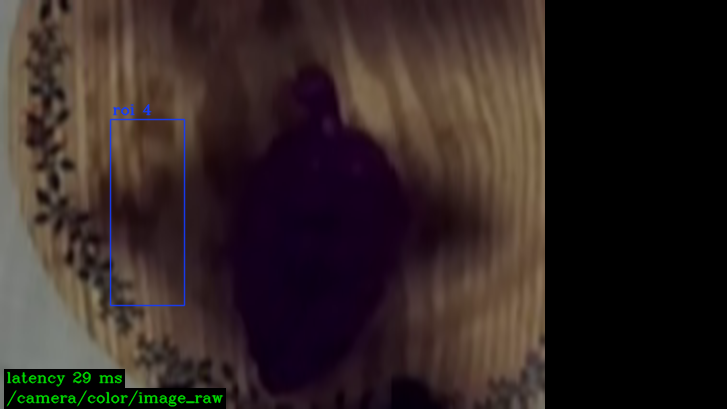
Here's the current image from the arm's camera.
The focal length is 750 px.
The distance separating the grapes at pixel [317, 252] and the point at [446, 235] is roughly 65 millimetres.
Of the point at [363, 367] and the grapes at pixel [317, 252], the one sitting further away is the point at [363, 367].
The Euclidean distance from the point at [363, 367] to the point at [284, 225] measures 82 millimetres.
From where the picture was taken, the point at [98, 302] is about 334 millimetres away.
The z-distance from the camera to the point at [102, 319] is 334 millimetres.
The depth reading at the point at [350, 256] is 269 millimetres.
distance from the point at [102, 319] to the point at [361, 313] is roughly 121 millimetres
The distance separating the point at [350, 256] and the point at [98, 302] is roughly 128 millimetres.
